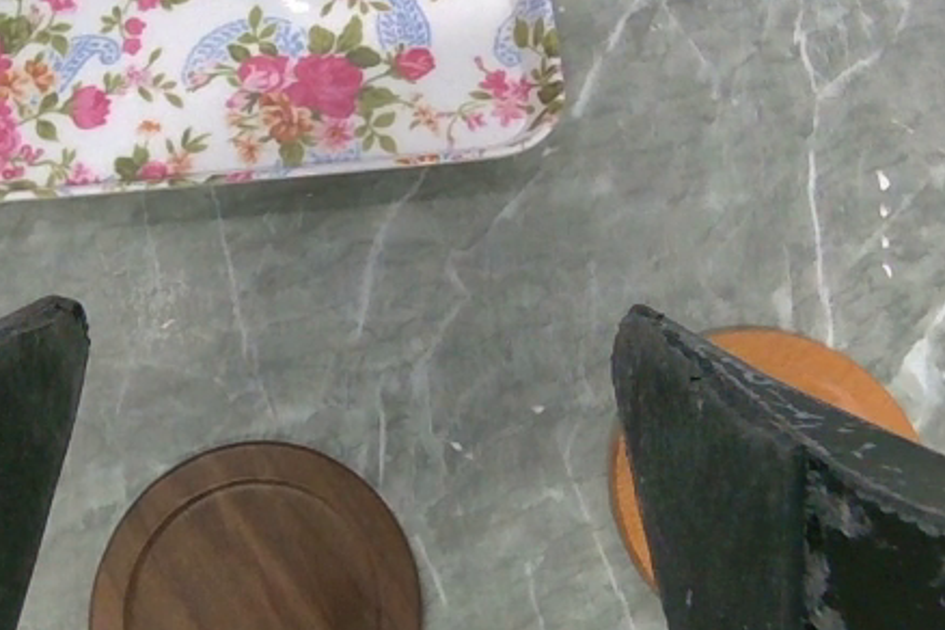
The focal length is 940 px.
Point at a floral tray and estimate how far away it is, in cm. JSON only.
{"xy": [225, 93], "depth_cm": 31.3}
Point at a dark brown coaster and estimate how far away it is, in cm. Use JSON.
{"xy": [257, 585], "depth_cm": 25.5}
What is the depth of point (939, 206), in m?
0.298
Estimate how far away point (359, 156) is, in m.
0.304
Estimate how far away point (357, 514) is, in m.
0.260
